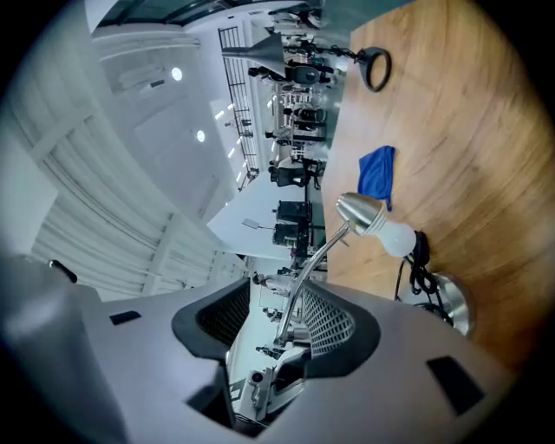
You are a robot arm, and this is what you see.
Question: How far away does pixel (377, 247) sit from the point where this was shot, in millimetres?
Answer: 296 mm

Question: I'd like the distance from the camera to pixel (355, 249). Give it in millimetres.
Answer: 415 mm

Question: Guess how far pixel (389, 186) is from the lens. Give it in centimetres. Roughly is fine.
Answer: 25 cm

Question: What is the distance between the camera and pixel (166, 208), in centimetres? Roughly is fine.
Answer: 173 cm

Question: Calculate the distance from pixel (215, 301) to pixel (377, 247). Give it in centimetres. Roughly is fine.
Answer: 38 cm

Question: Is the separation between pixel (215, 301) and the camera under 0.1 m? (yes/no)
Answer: Yes

